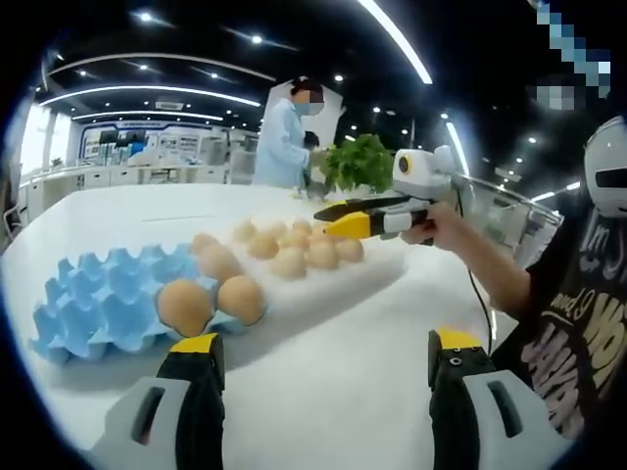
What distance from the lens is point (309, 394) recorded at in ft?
0.365

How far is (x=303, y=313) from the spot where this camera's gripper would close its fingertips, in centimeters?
6.2

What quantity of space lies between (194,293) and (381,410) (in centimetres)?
15.0

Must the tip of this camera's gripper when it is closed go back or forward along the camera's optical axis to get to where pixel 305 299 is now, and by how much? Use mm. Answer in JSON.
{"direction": "forward", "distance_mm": 56}

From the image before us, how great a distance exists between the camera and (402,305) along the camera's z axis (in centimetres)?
24.2

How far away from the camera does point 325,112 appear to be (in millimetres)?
3378

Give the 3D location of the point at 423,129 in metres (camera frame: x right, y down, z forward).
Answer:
(2.195, -2.366, 3.619)

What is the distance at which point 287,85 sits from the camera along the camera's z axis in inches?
119.64

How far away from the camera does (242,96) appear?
375.4 centimetres

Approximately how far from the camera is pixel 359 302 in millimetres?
235

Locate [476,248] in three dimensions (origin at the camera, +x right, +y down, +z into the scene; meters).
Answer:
(0.237, 0.013, 0.253)

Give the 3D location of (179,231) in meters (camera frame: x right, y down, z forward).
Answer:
(-0.265, -0.015, 0.322)

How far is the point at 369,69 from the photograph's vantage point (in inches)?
98.81

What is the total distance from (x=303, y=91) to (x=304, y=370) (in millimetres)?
1517

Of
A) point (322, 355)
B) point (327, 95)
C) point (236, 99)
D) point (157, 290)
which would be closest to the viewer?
point (157, 290)

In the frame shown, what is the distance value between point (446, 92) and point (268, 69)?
325.1 cm

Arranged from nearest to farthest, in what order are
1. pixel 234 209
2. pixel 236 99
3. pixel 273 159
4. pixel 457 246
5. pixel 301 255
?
pixel 301 255, pixel 457 246, pixel 234 209, pixel 273 159, pixel 236 99

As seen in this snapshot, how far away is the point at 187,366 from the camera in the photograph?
6.4cm

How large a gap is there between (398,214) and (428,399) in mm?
195

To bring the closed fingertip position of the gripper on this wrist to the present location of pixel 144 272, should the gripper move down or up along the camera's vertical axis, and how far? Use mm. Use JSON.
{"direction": "up", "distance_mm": 21}

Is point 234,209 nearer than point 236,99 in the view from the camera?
Yes

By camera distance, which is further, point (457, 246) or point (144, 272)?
point (457, 246)

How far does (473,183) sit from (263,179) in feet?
18.028

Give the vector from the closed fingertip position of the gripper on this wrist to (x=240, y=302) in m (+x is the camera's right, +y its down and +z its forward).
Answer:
(-0.056, -0.006, 0.012)

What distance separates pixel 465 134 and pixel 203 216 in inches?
184.44

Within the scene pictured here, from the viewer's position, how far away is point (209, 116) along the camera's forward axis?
161.98 inches

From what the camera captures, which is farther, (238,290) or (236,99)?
(236,99)
